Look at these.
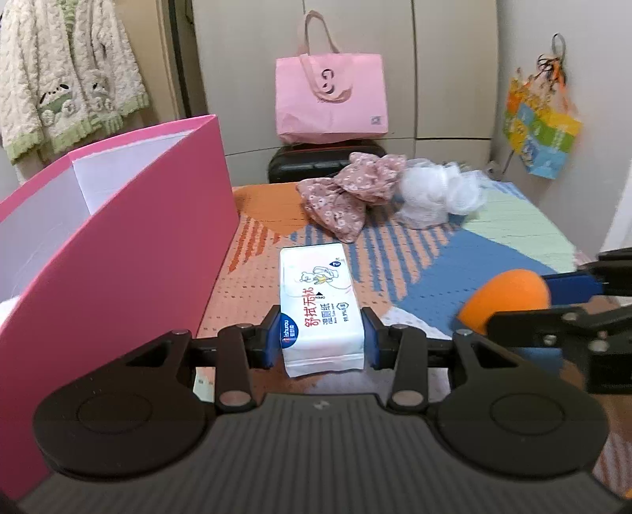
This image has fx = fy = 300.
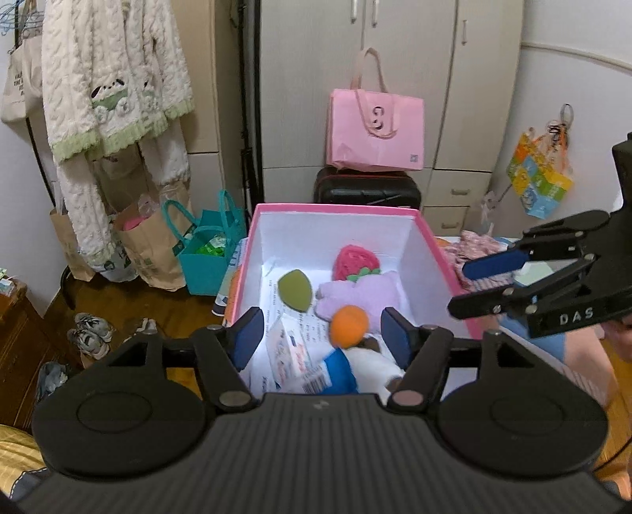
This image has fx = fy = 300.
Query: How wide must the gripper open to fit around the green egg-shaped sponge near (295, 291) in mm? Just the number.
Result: 40
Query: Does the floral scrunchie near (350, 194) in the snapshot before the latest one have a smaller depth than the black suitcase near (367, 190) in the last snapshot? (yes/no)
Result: yes
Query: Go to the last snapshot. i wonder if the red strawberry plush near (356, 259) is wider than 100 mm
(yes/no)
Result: no
